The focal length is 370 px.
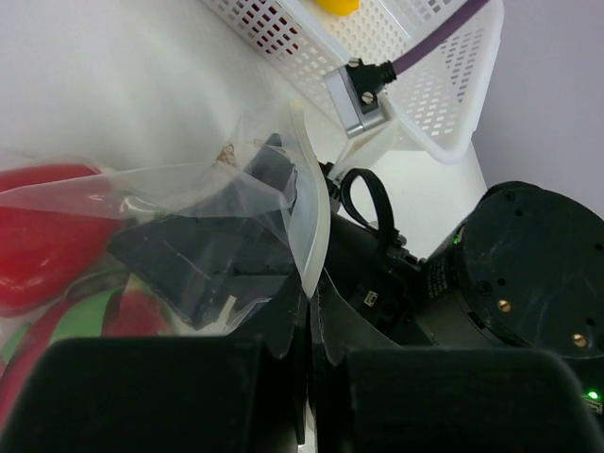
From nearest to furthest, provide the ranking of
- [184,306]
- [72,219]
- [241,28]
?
1. [184,306]
2. [72,219]
3. [241,28]

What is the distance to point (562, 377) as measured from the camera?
0.03 meters

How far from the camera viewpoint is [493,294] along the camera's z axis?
0.11m

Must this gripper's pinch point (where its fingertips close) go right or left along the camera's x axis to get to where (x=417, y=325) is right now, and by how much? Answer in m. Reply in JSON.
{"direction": "right", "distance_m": 0.049}

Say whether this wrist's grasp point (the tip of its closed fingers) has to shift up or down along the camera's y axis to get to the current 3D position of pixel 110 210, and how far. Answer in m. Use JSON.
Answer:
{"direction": "up", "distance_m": 0.030}

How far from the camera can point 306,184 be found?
5.86 inches

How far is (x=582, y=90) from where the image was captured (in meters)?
0.46

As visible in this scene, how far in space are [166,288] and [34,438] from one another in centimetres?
16.8

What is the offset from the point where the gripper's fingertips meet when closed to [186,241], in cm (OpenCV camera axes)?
(-6.3, -1.2, 4.1)

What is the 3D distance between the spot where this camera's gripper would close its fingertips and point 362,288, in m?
0.04

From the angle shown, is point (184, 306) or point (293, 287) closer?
point (293, 287)

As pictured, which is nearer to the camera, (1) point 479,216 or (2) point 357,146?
(1) point 479,216

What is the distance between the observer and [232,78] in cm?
33.4

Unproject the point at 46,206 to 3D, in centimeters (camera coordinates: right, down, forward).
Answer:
(-16.4, -1.3, 22.9)

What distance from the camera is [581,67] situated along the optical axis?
45.0 centimetres

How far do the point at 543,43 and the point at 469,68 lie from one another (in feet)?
0.53

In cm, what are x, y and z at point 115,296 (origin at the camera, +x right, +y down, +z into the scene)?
(-13.0, 4.7, 25.0)

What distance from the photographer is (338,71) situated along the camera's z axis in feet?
0.62

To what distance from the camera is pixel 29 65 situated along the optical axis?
249mm

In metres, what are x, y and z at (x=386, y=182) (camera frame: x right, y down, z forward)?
(0.093, -0.052, 0.431)

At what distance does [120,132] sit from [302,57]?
0.522ft

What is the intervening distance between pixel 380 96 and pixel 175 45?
21.0 cm

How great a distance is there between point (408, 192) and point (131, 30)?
12.95 inches

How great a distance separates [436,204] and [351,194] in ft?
0.48

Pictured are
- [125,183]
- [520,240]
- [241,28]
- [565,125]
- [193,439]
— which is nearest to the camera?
[193,439]

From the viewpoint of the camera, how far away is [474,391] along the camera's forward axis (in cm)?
3.1

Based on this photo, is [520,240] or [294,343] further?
[520,240]
